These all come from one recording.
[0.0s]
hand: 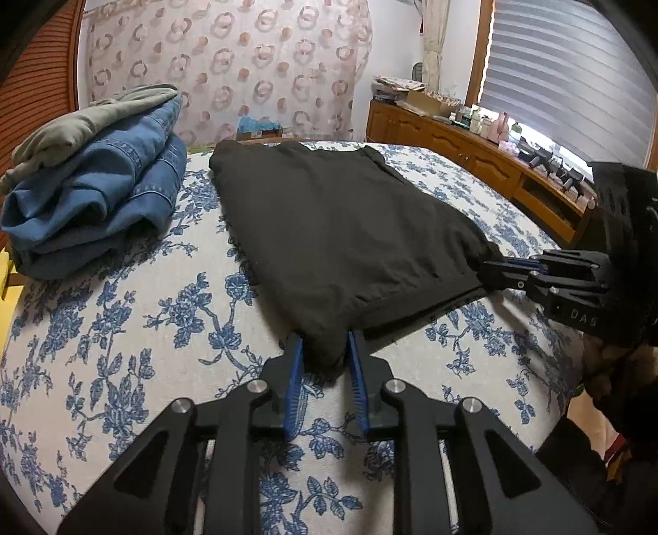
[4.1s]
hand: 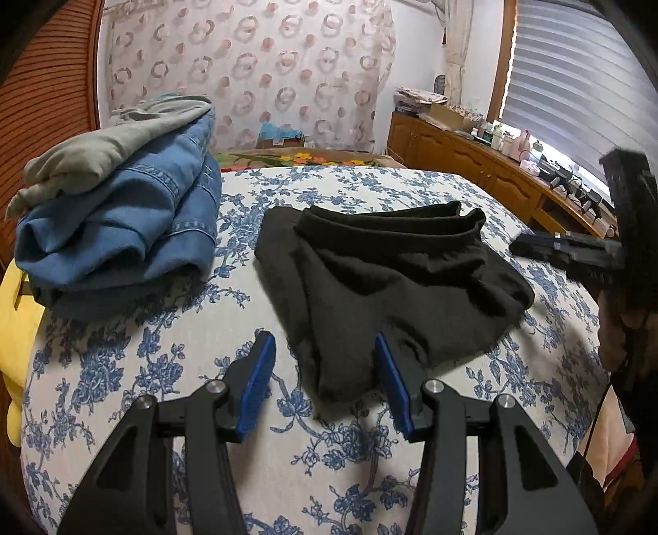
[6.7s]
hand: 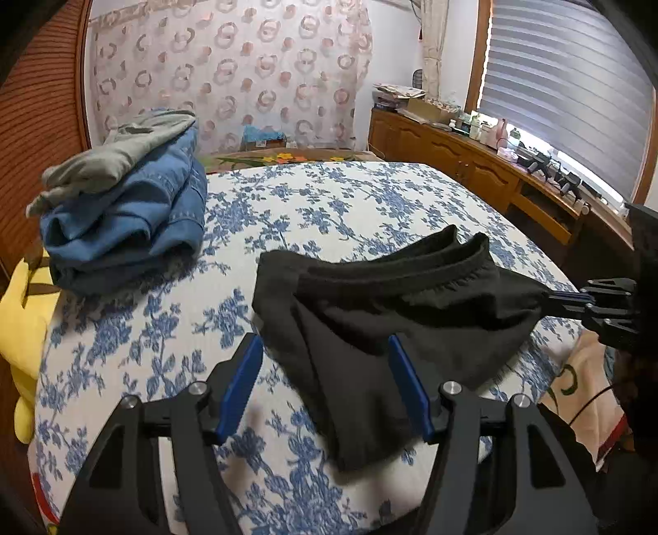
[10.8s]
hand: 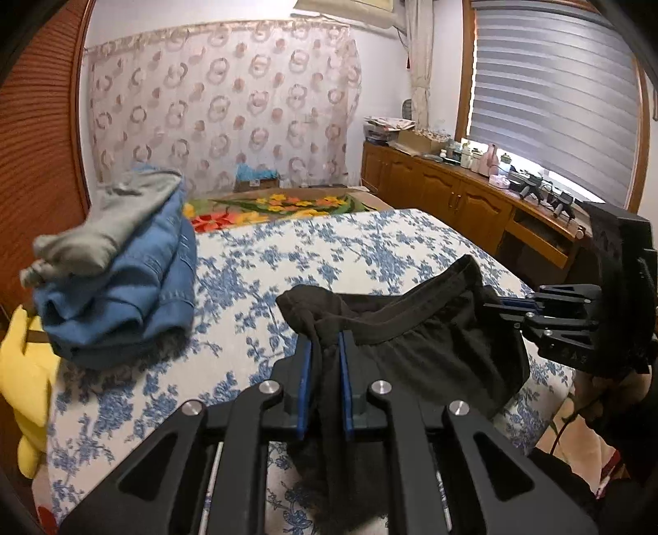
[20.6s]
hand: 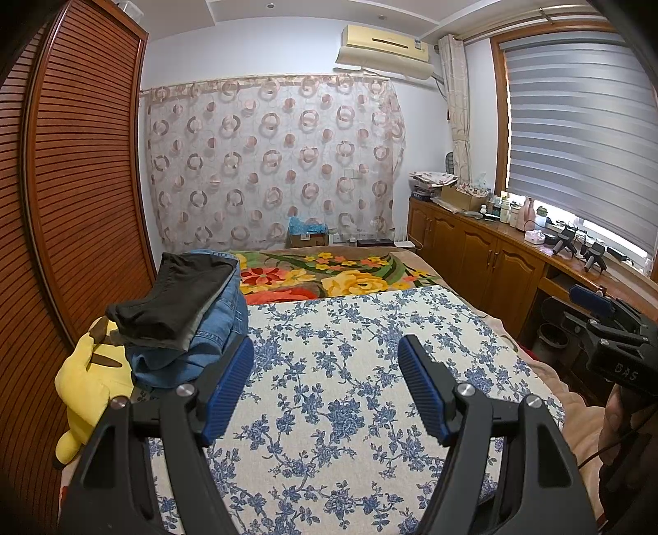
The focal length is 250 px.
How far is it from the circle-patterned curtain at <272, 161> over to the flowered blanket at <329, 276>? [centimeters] ~124.4 cm
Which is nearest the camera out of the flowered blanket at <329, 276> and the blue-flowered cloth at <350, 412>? the blue-flowered cloth
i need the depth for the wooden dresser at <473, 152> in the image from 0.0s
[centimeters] ~118.8 cm
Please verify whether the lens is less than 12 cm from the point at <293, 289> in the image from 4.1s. no
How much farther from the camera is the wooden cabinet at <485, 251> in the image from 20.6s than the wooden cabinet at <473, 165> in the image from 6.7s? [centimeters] 19.1 cm
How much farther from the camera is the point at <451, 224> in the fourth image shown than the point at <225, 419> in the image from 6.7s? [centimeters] 141.5 cm
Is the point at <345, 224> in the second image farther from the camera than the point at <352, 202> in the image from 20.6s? no
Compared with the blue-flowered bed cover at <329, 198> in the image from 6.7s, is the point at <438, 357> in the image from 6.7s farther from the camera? no
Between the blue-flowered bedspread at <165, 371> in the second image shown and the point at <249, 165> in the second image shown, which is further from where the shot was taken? the point at <249, 165> in the second image shown
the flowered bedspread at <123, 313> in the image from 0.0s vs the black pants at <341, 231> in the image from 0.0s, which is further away the black pants
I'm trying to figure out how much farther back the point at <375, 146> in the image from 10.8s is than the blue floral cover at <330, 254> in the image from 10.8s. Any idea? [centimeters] ~165.5 cm
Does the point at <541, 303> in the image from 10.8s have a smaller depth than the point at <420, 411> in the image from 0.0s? no
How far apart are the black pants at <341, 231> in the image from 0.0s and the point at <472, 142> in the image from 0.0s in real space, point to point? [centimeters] ~150.2 cm
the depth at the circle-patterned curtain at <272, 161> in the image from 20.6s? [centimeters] ~193.5 cm
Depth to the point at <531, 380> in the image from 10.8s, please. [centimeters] ~19.4 cm
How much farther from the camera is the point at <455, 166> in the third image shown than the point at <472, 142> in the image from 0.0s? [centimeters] 20.5 cm
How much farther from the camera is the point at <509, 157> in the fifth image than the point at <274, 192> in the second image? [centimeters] 119.6 cm
